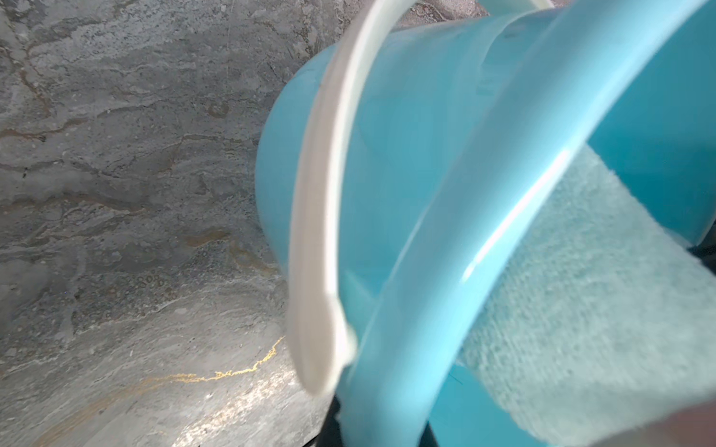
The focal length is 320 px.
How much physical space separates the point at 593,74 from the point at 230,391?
0.814ft

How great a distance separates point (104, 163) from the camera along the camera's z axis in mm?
202

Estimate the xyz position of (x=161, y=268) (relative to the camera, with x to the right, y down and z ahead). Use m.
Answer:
(-0.122, 0.026, 0.212)

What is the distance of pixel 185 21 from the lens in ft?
0.725

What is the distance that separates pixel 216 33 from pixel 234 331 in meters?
0.190

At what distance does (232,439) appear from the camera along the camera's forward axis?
22.2 cm

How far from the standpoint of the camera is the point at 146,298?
0.208 metres

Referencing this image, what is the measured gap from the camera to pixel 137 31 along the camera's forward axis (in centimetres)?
21.0

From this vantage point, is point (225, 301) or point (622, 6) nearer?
point (622, 6)

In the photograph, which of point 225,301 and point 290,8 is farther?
point 290,8

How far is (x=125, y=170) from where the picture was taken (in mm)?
206

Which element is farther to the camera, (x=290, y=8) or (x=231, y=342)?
(x=290, y=8)

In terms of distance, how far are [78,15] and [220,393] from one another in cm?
23.0

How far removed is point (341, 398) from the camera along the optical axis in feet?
0.241

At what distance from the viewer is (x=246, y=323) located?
228 millimetres

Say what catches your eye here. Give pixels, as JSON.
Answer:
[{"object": "pale mint cloth", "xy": [598, 326]}]

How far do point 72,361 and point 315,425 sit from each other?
15.4 cm

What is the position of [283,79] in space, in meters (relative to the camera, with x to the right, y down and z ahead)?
(-0.054, -0.100, 0.245)
